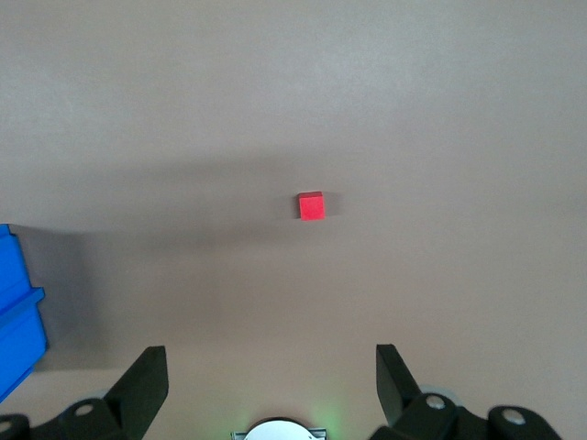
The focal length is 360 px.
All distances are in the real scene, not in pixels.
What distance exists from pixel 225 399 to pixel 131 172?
1.475 ft

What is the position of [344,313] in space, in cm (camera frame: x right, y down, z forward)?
(8.5, 15.9, 61.7)

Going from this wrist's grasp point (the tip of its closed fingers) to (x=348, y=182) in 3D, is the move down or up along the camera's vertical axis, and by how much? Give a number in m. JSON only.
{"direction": "up", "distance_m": 0.119}

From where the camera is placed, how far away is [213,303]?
2.004 ft

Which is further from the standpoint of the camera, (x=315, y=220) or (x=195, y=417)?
(x=195, y=417)

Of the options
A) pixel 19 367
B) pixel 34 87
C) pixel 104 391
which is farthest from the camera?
pixel 104 391

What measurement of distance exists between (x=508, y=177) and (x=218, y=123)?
451 millimetres

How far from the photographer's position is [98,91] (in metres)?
0.51

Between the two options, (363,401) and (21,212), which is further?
(363,401)

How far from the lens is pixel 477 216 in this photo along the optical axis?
56.5 centimetres

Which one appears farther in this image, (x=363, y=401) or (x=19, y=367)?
(x=363, y=401)

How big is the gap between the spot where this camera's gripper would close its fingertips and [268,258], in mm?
424

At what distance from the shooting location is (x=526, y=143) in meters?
0.53

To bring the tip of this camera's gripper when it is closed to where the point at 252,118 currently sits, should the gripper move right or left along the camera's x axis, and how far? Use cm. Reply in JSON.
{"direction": "left", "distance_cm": 5.2}

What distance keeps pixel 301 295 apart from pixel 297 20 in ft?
1.38

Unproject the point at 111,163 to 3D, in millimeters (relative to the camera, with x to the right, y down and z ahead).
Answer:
(-281, -89, 540)

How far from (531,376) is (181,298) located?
658 millimetres

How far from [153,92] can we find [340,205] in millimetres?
324

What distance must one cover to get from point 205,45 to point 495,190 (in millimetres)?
484

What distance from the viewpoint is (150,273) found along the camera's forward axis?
0.59m

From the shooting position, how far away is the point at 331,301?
0.61m

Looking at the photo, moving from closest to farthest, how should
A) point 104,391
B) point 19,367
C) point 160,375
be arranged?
1. point 160,375
2. point 19,367
3. point 104,391

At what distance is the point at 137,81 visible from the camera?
0.51 meters

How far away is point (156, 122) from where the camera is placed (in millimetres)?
522

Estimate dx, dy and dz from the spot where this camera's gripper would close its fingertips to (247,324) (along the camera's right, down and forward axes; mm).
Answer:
(-74, 121, 459)

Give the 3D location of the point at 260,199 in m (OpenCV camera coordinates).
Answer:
(-0.054, -0.035, 0.557)

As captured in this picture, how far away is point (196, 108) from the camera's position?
1.693 ft
